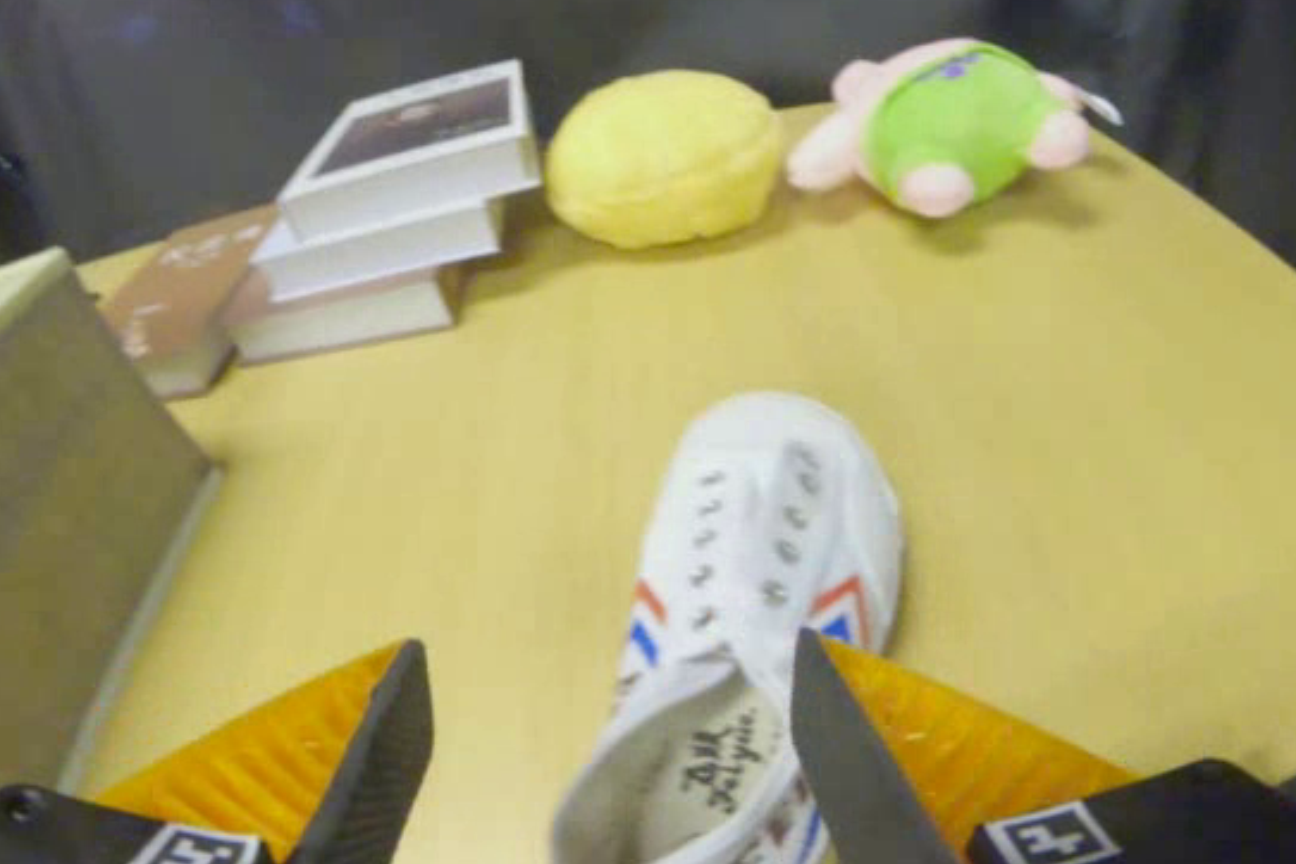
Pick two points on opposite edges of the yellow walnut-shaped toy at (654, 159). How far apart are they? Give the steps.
Physical span ~ 16.5 cm
Edge pixels: (546, 175), (780, 141)
Apparent span = sqrt((780 - 546)**2 + (175 - 141)**2) = 236 px
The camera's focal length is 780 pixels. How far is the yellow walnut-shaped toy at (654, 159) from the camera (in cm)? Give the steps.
Distance = focal length * physical span / apparent span = 780 * 16.5 / 236 = 54.5 cm
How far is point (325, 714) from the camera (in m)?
0.11
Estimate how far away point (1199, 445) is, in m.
0.29
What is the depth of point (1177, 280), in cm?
39.8
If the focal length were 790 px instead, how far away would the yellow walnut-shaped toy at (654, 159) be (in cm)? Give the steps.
Distance = focal length * physical span / apparent span = 790 * 16.5 / 236 = 55.2 cm
